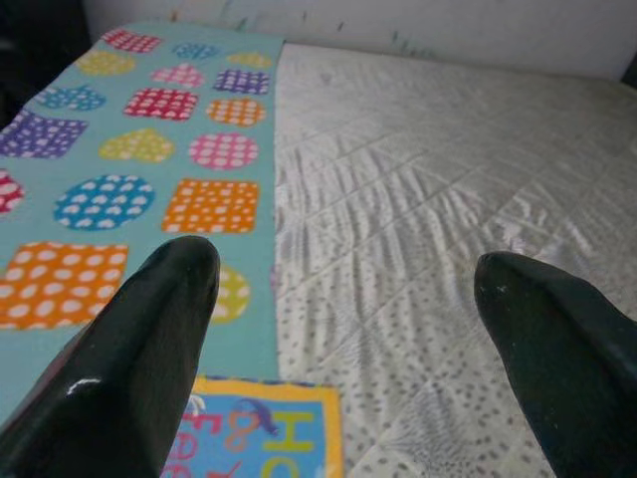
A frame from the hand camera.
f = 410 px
[INFO] farther from camera (pixel [103, 58] vs pixel [477, 350]): Pixel [103, 58].
[INFO] proximity winner pixel [341, 78] vs pixel [92, 56]: Pixel [92, 56].
[INFO] depth reading for pixel [245, 101]: 0.93 metres.
[INFO] viewer distance to pixel [460, 116]: 1.03 metres.
[INFO] camera-to-pixel [276, 352] distance: 0.44 metres.
[INFO] dist pixel [477, 350] to pixel [245, 101]: 0.73 metres.
